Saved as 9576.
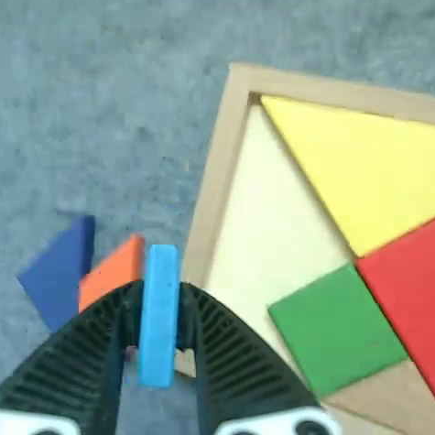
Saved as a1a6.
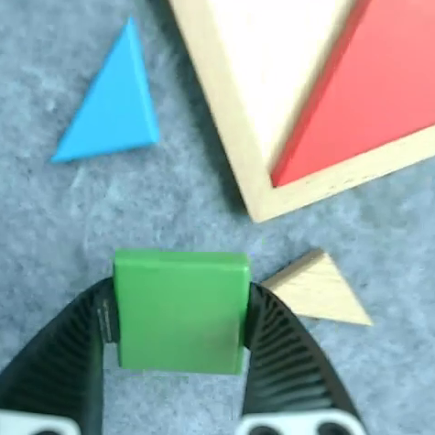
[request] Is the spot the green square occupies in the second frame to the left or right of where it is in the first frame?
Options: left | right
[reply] left
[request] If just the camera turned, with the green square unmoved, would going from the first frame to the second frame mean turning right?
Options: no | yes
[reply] yes
